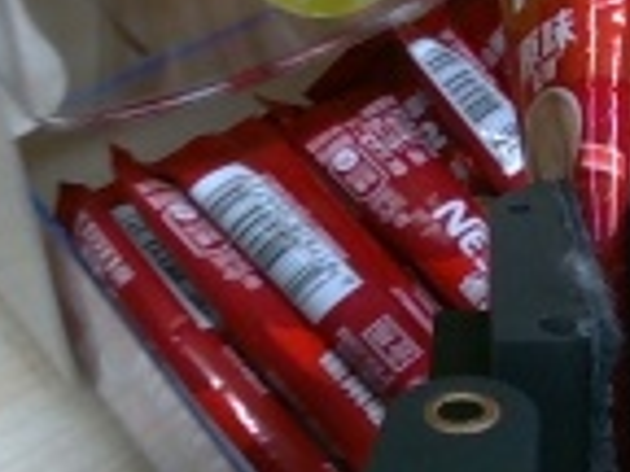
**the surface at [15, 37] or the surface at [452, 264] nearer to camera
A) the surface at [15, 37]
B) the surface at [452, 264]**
A) the surface at [15, 37]

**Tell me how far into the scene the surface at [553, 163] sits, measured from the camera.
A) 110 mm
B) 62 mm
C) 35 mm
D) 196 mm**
A) 110 mm

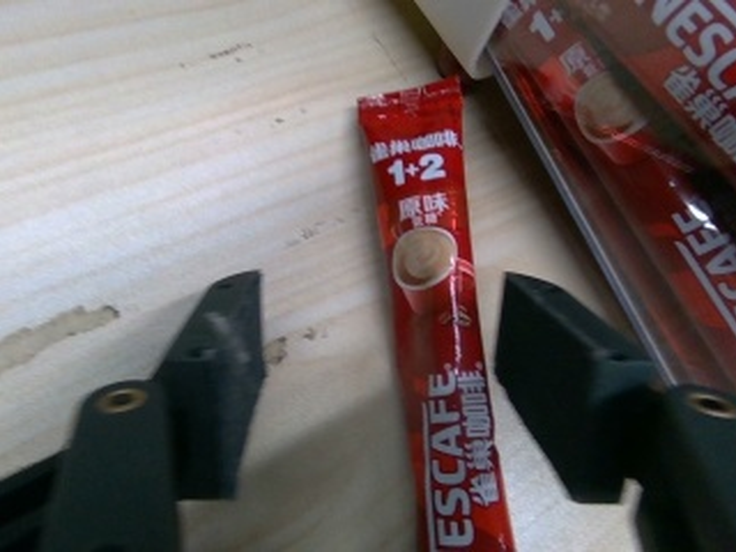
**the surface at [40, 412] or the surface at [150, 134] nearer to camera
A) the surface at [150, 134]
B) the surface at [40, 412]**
B) the surface at [40, 412]

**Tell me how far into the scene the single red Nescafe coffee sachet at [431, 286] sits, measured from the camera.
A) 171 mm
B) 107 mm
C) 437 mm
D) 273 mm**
B) 107 mm

